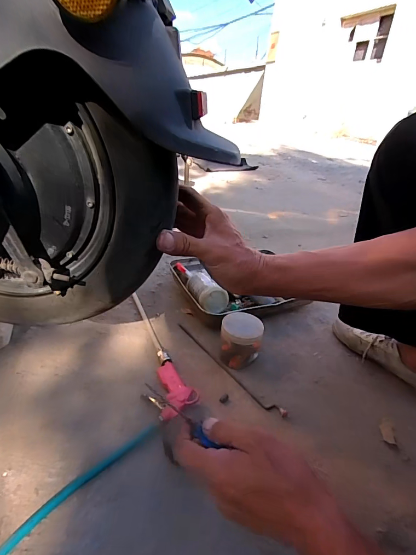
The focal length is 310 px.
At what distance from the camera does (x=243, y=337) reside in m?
0.596

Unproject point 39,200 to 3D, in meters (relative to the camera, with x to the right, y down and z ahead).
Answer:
(-0.159, -0.073, 0.296)

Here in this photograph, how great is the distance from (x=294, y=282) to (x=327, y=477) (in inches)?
12.44

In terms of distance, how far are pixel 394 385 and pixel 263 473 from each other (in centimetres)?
48.0

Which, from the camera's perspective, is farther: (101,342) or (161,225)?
(101,342)

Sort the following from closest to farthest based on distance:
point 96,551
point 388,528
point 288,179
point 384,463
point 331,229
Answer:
point 96,551 < point 388,528 < point 384,463 < point 331,229 < point 288,179

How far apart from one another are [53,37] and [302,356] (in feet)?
2.136

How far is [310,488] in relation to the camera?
0.847ft

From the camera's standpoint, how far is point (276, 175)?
2413 mm

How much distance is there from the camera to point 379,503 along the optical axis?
1.413 feet

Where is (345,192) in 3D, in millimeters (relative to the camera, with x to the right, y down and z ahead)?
(936, -581, 2143)

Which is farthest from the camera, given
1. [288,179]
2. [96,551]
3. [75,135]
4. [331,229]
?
[288,179]

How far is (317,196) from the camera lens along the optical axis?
1973 mm

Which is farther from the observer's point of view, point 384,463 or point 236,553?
point 384,463

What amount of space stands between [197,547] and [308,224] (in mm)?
1285

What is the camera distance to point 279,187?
6.787 feet

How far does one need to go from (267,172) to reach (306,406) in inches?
85.41

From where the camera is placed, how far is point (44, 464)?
42.6 cm

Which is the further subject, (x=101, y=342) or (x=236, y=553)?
(x=101, y=342)

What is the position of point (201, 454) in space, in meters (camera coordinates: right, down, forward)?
(-0.006, 0.164, 0.291)

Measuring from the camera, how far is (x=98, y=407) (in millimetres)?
517

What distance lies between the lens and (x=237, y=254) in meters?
0.337

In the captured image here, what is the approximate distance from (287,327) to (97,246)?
0.535 m
